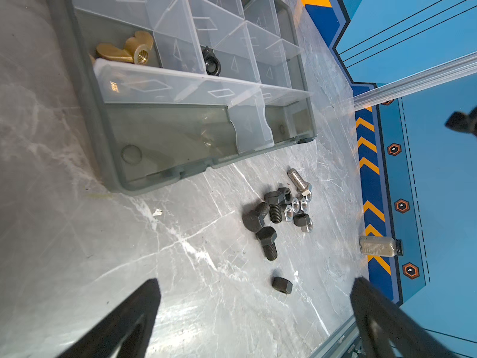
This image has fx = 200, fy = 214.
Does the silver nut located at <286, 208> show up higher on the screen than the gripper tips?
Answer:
Yes.
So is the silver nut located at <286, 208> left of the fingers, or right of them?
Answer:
Right for the silver nut located at <286, 208>.
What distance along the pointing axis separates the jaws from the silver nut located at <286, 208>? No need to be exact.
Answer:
Roughly 0.19 m ahead of the tips.
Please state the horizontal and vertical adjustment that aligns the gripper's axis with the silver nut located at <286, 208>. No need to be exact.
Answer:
Go 0.05 m right and 0.09 m down.
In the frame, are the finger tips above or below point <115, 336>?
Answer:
In the frame, the finger tips are above point <115, 336>.
